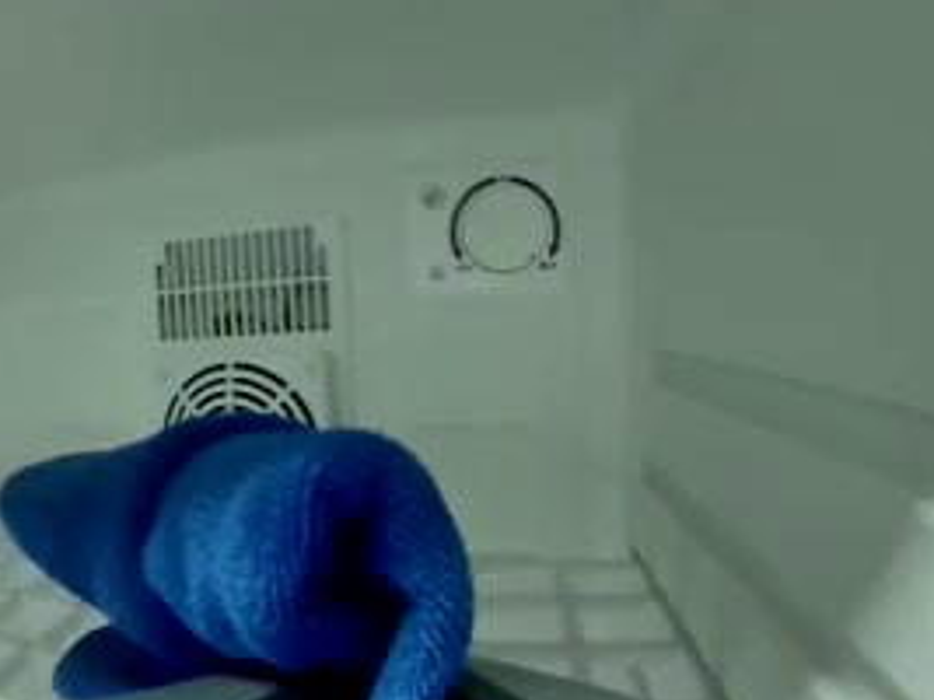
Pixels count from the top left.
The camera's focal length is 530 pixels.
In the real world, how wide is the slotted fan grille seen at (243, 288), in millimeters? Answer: ~50 mm
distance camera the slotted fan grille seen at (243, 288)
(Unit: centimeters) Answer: ~24 cm
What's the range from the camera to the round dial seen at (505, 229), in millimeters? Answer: ~211 mm
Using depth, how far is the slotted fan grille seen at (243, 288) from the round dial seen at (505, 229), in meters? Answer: ~0.12 m
